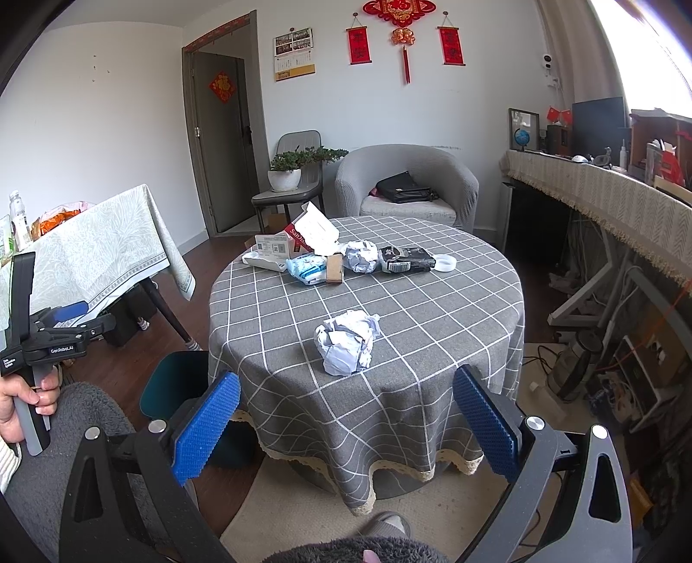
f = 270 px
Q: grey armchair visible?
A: yes
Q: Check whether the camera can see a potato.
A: no
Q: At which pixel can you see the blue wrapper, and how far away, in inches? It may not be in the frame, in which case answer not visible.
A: (308, 269), 14.1 inches
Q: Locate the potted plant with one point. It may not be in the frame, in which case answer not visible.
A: (285, 171)
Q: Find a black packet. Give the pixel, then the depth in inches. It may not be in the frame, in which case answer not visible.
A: (406, 258), 13.8 inches
